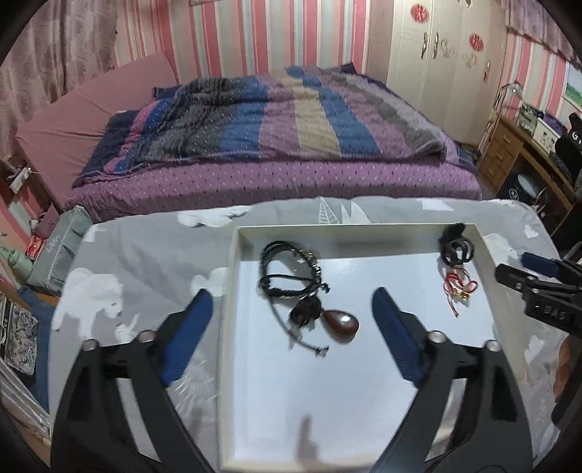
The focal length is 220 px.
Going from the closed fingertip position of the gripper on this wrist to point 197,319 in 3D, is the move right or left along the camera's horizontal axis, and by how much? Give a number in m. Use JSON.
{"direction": "left", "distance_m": 0.042}

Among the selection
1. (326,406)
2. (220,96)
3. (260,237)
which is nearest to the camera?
(326,406)

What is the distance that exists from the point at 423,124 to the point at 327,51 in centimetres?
167.9

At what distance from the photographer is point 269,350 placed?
18.9 cm

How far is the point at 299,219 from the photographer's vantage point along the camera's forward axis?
0.29 m

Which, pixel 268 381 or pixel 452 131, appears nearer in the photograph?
pixel 268 381

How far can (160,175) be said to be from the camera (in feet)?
2.69

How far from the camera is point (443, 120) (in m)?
1.86

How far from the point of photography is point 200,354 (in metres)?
0.18

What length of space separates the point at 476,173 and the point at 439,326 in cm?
110.6

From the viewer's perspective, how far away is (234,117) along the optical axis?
103.6 cm

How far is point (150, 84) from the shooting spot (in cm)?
147.7

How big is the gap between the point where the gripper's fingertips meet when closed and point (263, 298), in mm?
101

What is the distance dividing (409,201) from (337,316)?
226mm

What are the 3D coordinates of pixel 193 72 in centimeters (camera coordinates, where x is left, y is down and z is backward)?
(111.4, -182.5, -191.2)

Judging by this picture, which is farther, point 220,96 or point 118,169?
point 220,96

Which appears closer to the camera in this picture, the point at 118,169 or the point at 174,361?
the point at 174,361

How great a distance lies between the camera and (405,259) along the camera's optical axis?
0.25m

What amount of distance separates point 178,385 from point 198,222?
203 mm

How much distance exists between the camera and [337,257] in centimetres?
25.3

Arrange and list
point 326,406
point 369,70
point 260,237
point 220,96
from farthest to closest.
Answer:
1. point 369,70
2. point 220,96
3. point 260,237
4. point 326,406

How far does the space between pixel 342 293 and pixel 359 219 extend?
10.7 cm

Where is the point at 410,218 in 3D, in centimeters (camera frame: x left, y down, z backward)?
(-17.3, -2.0, -29.1)

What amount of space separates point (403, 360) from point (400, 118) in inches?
52.63

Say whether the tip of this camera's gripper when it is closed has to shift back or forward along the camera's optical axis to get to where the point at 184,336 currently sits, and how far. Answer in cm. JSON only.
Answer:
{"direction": "back", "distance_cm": 5.3}

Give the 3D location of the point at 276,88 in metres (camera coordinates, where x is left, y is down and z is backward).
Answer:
(0.095, -0.941, -1.262)

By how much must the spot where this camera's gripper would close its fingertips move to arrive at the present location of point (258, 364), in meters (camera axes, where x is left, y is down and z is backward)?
(0.029, 0.087, -0.049)
